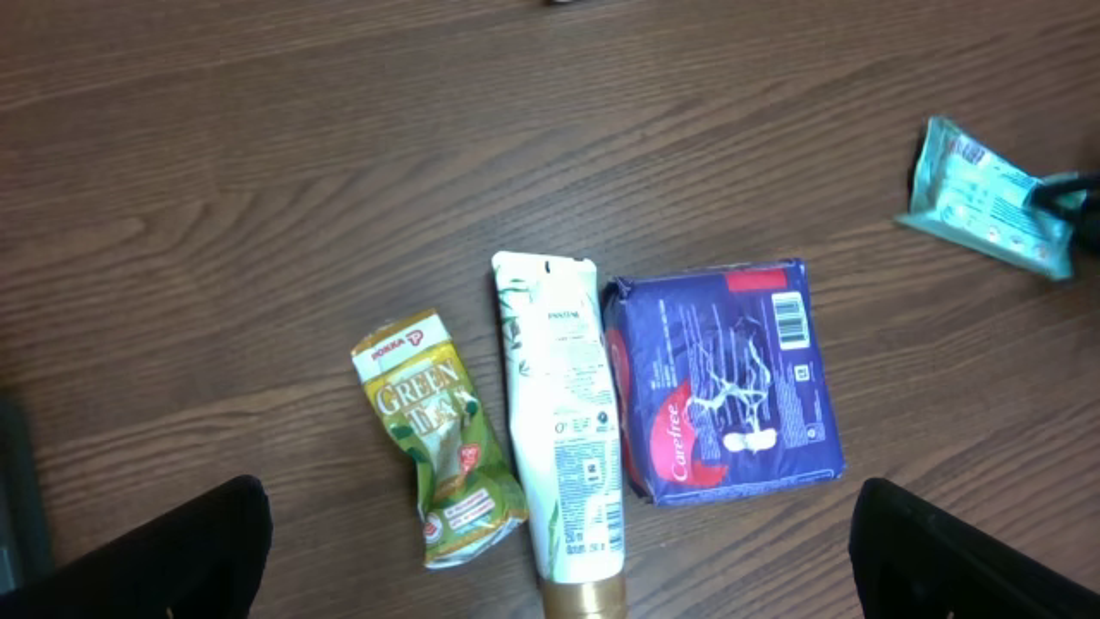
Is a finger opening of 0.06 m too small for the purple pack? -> Yes.
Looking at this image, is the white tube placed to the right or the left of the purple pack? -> Left.
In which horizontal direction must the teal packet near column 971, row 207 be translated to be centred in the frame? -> Left.
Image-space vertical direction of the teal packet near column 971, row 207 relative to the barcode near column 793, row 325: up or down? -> Up.
